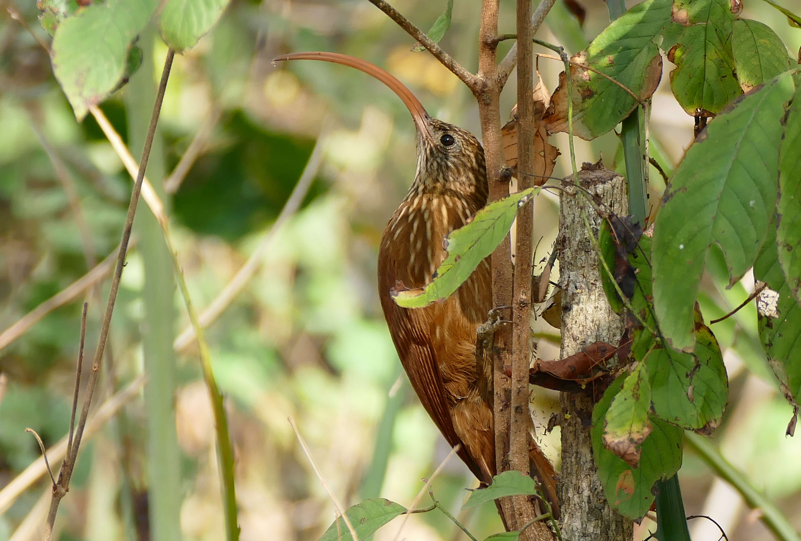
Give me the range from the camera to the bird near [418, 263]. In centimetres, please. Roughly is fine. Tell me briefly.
Looks like 48 cm.
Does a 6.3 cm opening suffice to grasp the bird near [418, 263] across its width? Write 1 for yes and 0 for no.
1
